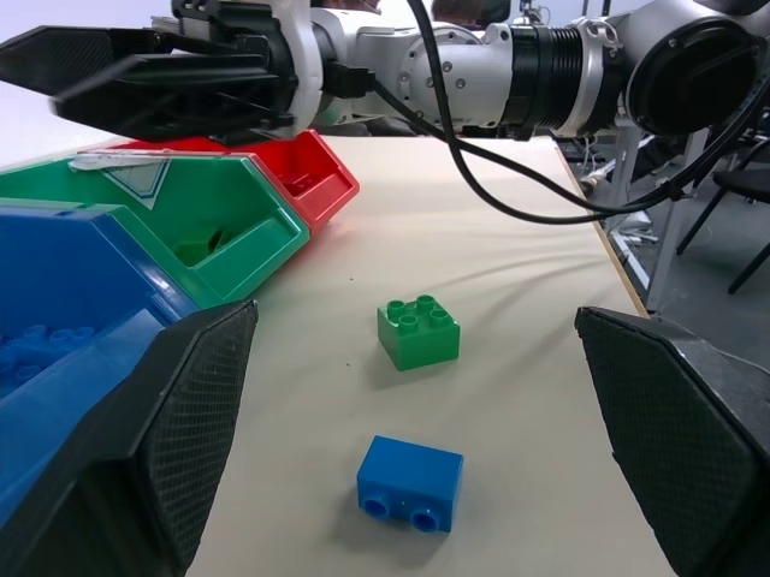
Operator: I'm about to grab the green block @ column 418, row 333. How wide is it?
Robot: Looks like 4.1 centimetres.
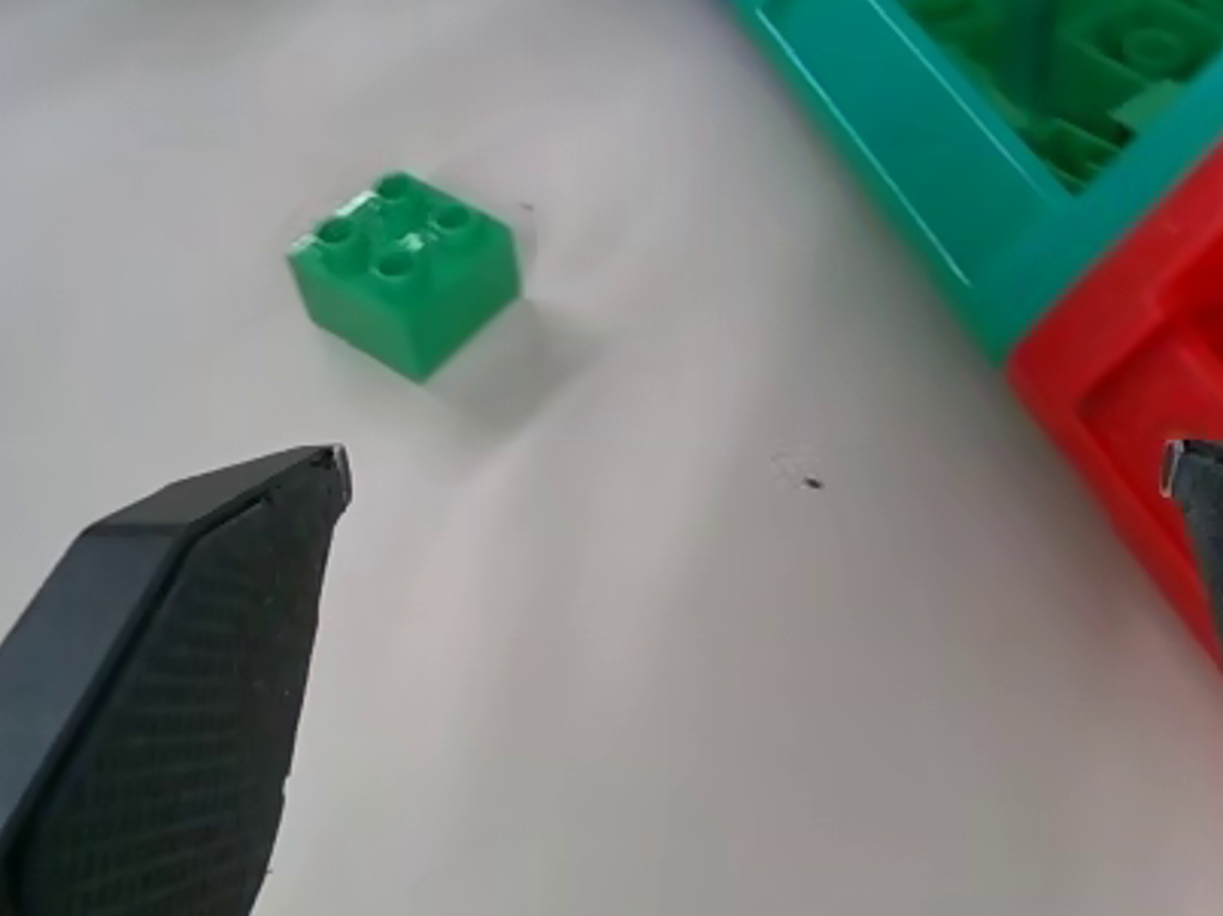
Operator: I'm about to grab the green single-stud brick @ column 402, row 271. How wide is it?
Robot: Looks like 3.7 centimetres.
